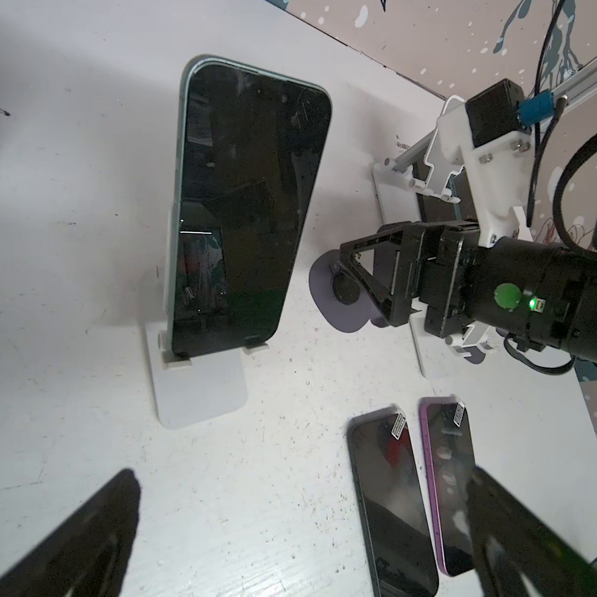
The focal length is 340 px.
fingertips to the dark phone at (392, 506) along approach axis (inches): 5.0
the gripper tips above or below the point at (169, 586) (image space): above
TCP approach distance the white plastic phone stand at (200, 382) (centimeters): 13.2
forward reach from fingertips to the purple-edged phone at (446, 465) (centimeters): 17.4
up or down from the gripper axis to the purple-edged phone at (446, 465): down
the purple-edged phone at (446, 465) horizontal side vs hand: right
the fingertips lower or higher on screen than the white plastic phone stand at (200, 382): lower
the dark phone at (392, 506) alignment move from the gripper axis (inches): right 3.4, then down 8.4
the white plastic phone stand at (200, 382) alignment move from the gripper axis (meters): left 0.070, then down 0.079
